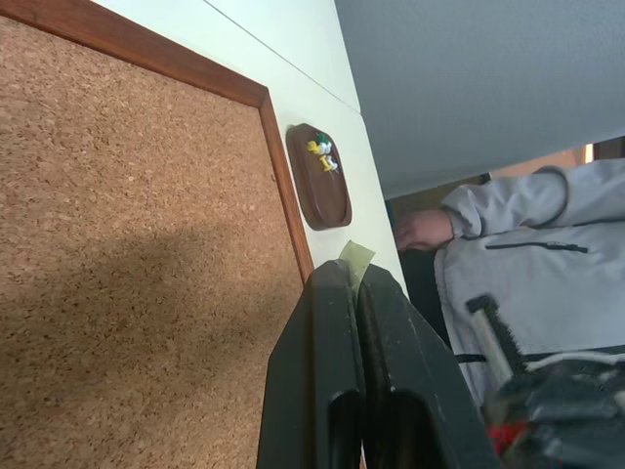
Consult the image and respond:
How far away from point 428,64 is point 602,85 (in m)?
0.31

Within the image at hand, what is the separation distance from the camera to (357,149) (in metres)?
0.52

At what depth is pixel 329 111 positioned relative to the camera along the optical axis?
0.43 m

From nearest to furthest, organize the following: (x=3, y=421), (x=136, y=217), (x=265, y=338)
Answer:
(x=3, y=421)
(x=136, y=217)
(x=265, y=338)

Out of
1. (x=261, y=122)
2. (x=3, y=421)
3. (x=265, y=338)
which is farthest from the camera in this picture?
(x=261, y=122)

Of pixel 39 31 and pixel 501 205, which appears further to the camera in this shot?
pixel 501 205

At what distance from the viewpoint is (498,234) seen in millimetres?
783

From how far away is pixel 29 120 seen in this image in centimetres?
10.8

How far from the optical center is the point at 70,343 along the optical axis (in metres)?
0.10

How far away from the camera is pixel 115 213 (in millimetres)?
127

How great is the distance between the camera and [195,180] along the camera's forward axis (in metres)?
0.17

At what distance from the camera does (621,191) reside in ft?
2.37

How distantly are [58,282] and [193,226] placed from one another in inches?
2.45

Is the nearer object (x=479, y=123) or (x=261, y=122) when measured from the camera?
(x=261, y=122)

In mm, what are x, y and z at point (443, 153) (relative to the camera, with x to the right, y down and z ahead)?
(289, -188, 846)

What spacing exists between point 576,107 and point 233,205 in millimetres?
783

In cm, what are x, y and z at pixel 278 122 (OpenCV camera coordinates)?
(-2.7, -9.1, 30.0)

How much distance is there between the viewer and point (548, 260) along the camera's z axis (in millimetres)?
666

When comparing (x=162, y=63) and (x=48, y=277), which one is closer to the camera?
(x=48, y=277)

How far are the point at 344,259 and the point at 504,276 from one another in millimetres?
683

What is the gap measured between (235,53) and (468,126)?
65.0 centimetres

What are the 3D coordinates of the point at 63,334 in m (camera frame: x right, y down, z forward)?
(-0.068, 0.026, 0.103)

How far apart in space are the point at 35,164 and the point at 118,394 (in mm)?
71
